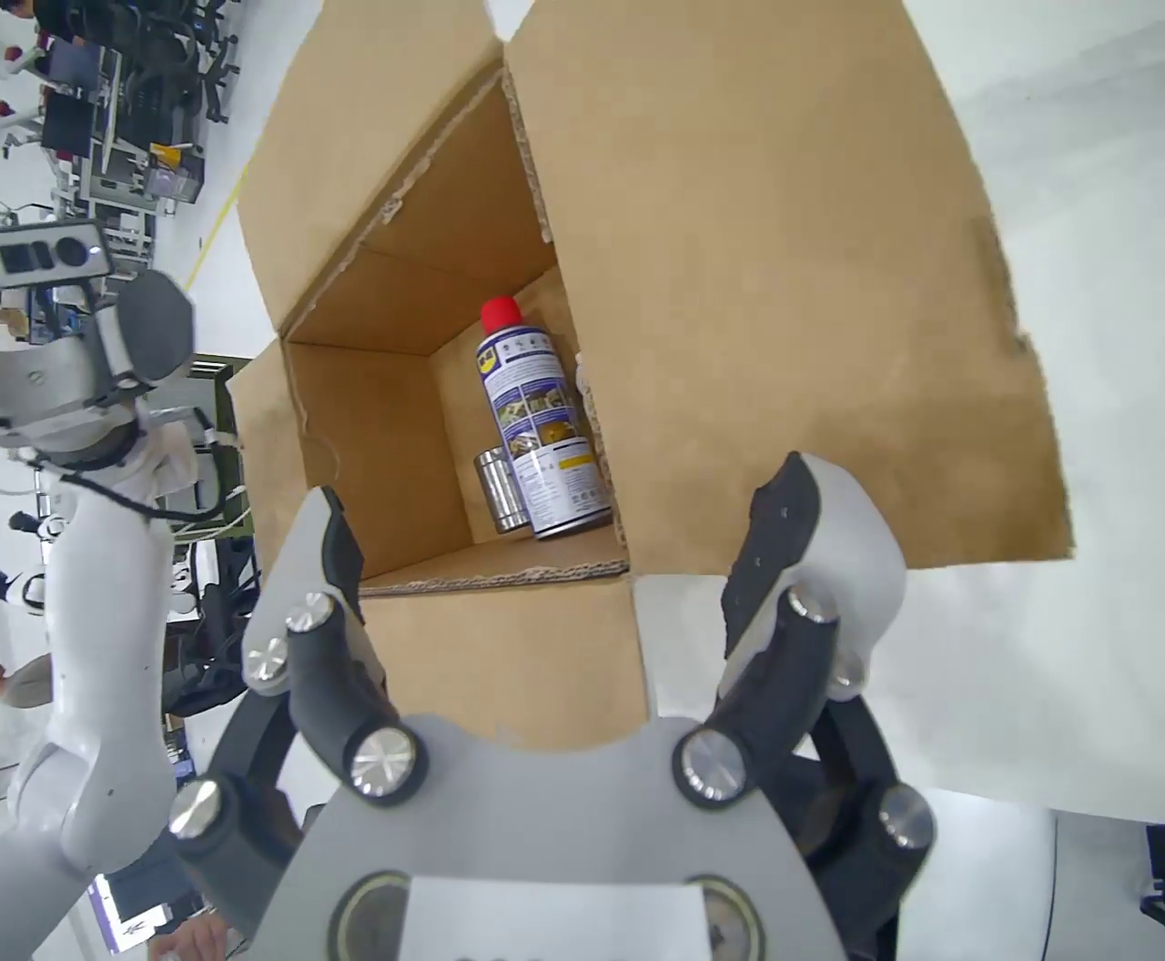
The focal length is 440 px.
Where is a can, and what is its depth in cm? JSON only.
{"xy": [548, 449], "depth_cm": 31.6}
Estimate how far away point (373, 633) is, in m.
0.30
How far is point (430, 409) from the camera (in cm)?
47.8
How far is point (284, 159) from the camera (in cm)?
29.0
